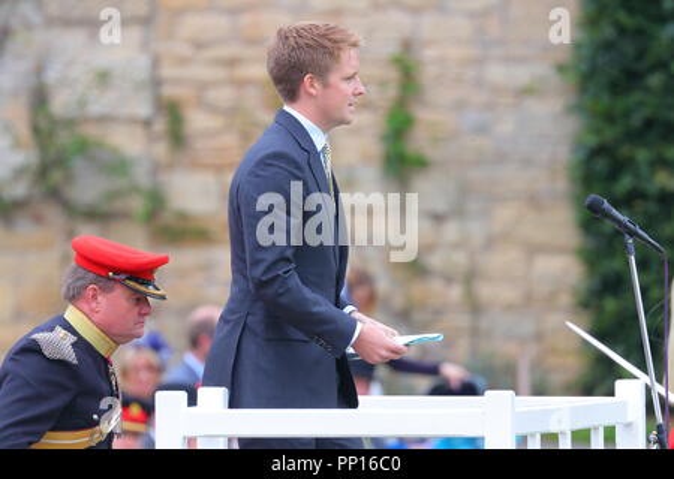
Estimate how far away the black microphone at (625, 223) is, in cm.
674.2
